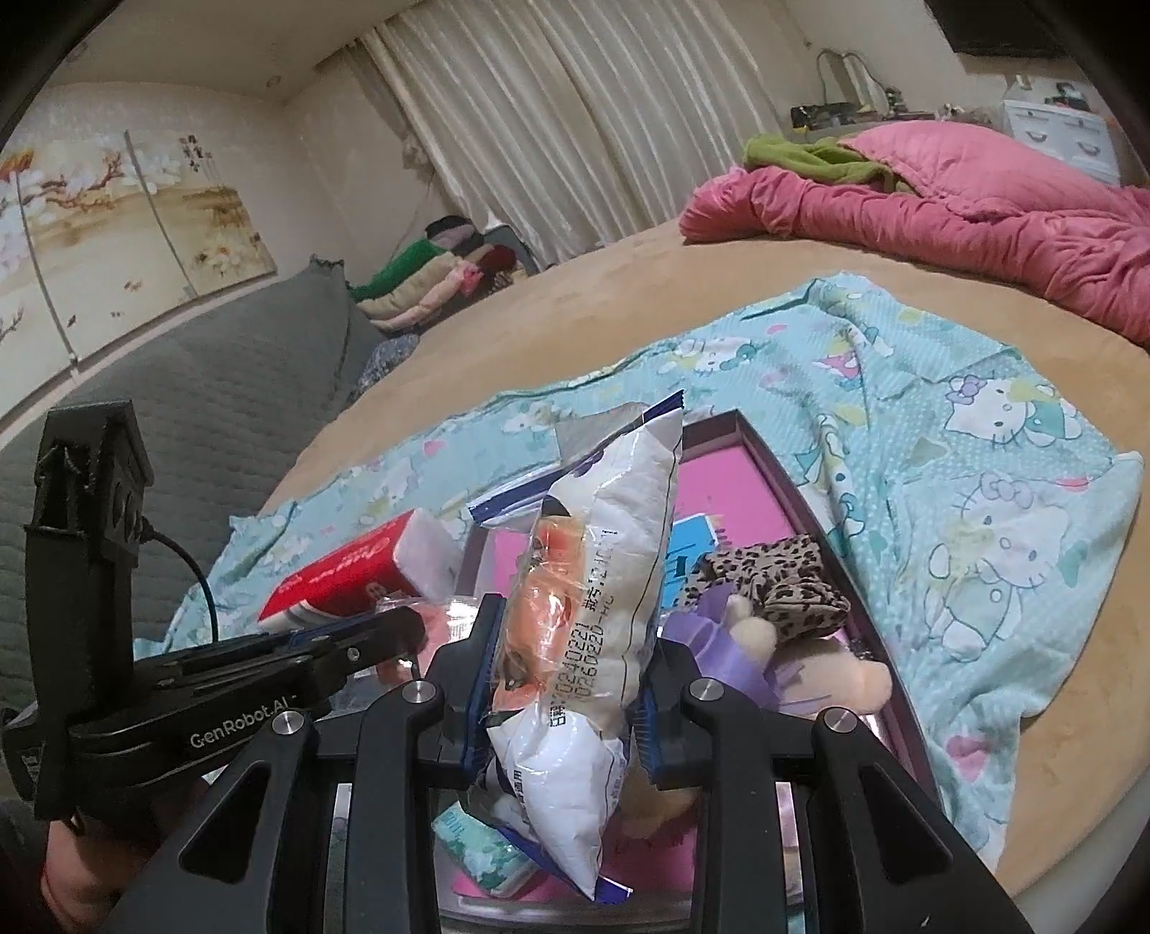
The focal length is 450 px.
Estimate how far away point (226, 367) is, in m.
0.953
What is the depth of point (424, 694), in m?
0.076
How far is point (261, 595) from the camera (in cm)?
52.7
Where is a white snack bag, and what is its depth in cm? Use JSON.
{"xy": [560, 750], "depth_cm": 7.1}
